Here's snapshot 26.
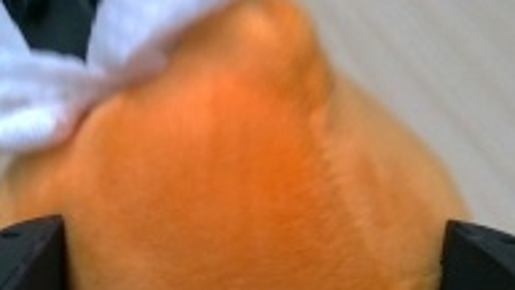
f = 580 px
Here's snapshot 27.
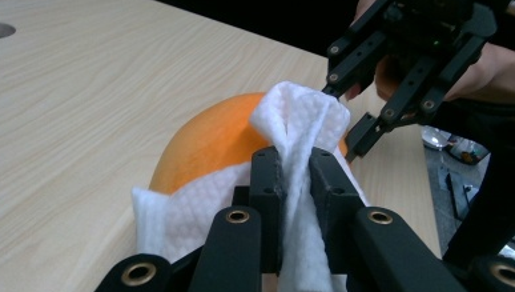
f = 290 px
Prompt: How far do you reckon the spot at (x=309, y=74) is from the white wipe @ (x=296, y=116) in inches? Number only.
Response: 12.5

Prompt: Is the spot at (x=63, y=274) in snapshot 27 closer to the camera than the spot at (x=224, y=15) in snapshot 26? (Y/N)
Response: N

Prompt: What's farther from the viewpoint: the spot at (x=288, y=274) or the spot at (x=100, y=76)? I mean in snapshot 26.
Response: spot at (x=100, y=76)

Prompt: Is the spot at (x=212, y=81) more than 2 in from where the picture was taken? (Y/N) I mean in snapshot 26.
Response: Y

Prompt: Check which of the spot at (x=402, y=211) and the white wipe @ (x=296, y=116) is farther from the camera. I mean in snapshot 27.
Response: spot at (x=402, y=211)

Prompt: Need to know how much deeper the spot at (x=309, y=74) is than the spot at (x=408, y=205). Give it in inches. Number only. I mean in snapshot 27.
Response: 6.3

